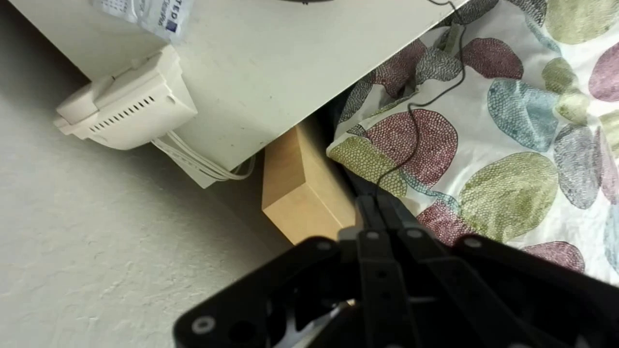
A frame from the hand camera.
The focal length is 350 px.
Question: Given the spot at pixel 550,190 and the spot at pixel 415,71, return the one closer to the camera.
Answer: the spot at pixel 550,190

Question: Estimate depth: the spot at pixel 208,275.
Answer: about 15 inches

Question: Camera distance of the spot at pixel 476,314?
Answer: about 3 inches

Question: depth of the spot at pixel 411,50
Answer: about 22 inches

Question: Depth of the spot at pixel 196,298 from the viewer?
Answer: about 14 inches

Question: Give me the depth of the spot at pixel 345,310.
Answer: about 4 inches

Question: How far is the spot at pixel 208,275 to the spot at pixel 345,310?
Answer: about 13 inches

Question: I want to know how far the spot at pixel 476,314 is from the spot at pixel 411,50.
Answer: about 22 inches

